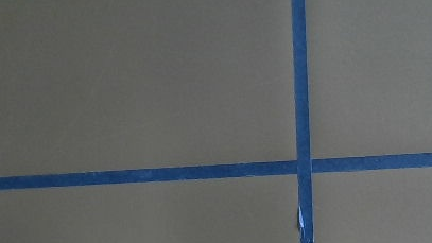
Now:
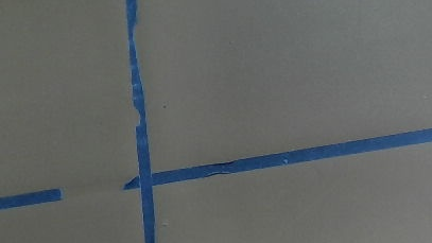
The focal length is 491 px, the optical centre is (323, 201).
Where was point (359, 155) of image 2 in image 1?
[8, 191]
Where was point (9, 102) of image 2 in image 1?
out of view
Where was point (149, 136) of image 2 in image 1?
out of view
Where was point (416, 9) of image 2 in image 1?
[78, 49]
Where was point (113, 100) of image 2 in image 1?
out of view
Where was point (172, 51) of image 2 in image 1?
out of view
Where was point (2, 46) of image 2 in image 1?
out of view
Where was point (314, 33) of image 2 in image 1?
out of view
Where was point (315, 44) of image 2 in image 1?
out of view
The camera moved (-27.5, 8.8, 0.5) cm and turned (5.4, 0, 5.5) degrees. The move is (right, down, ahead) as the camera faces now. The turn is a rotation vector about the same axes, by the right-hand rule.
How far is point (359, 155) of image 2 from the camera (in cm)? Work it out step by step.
In image 1: (8, 191)
Lens distortion: small
Corrected for the turn = (8, 191) rotated by (-5.4, 0, -5.5) degrees = (9, 268)
Parallax in x = 9 - 359 = -350 px
Pixels from centre = 9 - 323 = -314 px
Depth = (focal length · move right - pixels from centre · move ahead) / parallax = (491 · (-27.5) - (-314) · 0.5) / (-350) = (-13502.5 - (-157)) / (-350) = -13345.5 / (-350) = 38.1 cm
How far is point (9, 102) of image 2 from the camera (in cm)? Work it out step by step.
In image 1: out of view, so can't triangulate
Depth by eye ≈ 41.6 cm
